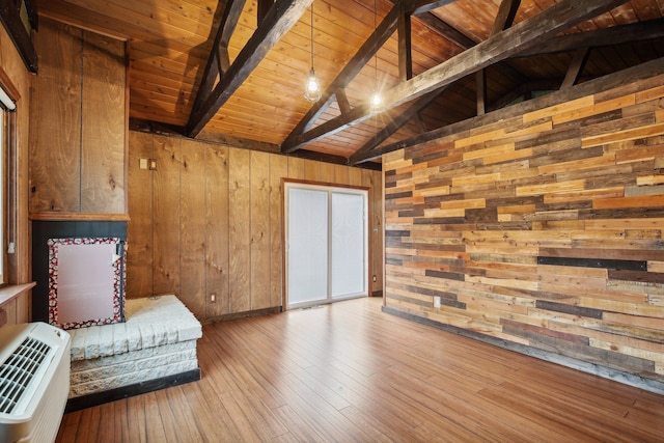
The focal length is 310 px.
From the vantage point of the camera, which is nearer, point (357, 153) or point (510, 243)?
point (510, 243)

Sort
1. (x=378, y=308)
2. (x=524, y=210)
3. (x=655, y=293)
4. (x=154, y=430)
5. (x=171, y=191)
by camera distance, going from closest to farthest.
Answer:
(x=154, y=430) < (x=655, y=293) < (x=524, y=210) < (x=171, y=191) < (x=378, y=308)

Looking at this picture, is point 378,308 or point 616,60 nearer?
point 616,60

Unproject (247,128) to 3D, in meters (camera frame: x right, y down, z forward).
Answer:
(-1.22, -1.35, 4.43)

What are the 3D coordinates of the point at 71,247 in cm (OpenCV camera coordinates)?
(-220, 22, 258)

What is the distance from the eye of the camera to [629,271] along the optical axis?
2568 millimetres

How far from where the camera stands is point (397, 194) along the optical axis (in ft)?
15.1

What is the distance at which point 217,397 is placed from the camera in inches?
93.5

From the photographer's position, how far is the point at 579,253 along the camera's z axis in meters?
2.84

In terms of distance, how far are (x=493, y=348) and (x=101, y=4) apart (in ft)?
16.1

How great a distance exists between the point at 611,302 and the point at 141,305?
4.52 metres

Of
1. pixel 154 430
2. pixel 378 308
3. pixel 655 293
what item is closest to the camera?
pixel 154 430

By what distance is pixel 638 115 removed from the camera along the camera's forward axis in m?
2.54

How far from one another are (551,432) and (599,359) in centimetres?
121

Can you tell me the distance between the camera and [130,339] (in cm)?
241

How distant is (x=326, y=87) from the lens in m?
3.97

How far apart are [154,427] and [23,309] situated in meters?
1.34

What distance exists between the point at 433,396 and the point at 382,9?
3.77 metres

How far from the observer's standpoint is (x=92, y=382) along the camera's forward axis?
2.29m

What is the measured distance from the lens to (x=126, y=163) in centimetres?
278

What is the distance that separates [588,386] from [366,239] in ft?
12.8

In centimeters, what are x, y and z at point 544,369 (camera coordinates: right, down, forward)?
(196, 137, 282)

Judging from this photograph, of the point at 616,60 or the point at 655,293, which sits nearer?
the point at 655,293
